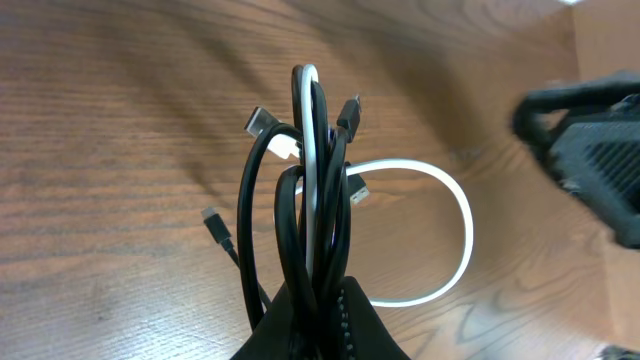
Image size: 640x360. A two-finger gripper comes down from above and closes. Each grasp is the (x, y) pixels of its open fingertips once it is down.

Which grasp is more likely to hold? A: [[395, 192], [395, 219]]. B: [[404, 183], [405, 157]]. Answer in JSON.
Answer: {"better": "B", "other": "misses"}

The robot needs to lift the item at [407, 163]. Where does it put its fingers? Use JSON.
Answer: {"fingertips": [[389, 153], [389, 180]]}

